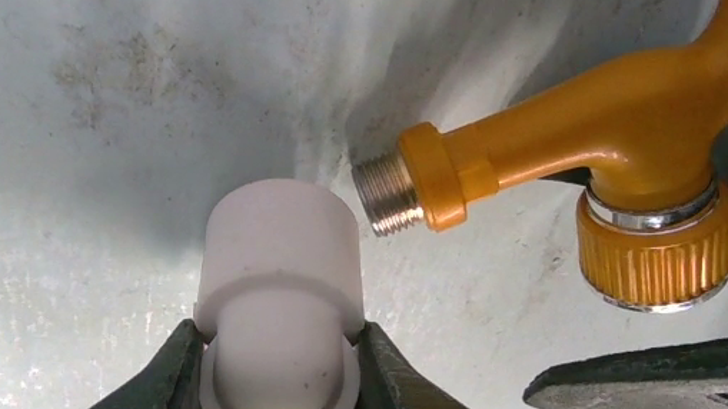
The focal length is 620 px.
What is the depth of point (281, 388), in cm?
11.4
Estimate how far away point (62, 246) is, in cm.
13.8
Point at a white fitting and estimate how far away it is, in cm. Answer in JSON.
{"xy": [279, 319], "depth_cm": 12.0}
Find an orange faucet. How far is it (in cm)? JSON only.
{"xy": [632, 119], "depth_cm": 13.9}
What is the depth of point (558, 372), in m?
0.131
